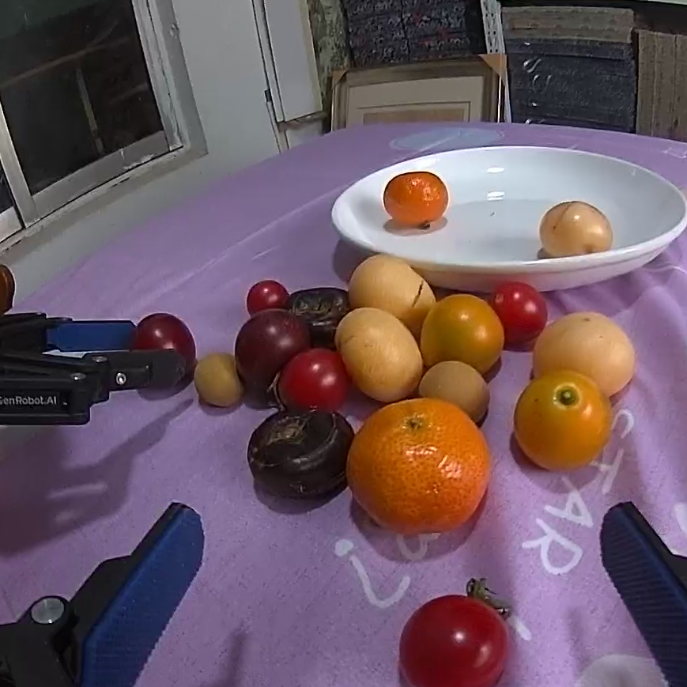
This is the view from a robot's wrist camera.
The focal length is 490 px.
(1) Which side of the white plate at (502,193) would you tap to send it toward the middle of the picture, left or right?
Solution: right
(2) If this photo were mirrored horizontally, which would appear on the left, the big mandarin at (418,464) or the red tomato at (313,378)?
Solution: the big mandarin
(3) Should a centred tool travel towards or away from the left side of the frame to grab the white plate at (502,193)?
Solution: away from
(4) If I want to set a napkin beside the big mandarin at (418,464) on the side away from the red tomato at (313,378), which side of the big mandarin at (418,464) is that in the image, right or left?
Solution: right
